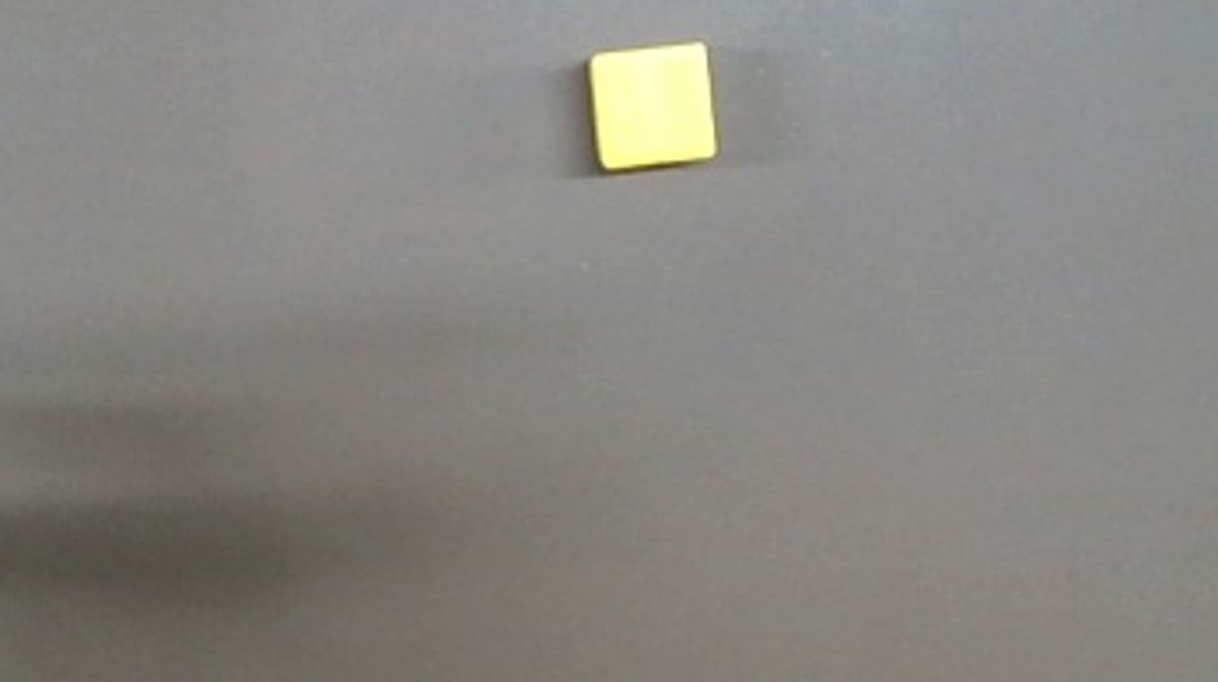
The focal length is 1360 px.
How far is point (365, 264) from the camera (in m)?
0.655
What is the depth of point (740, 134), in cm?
64.0
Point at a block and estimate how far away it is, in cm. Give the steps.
Pixel: (652, 89)
Edge pixels: (592, 113), (711, 101)
Apparent size = sqrt((711 - 592)^2 + (113 - 101)^2) = 120 px
Real size ≈ 5.2 cm
Distance = focal length * real size / apparent size = 1360 * 5.2 / 120 = 58.9 cm
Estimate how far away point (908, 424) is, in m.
0.663
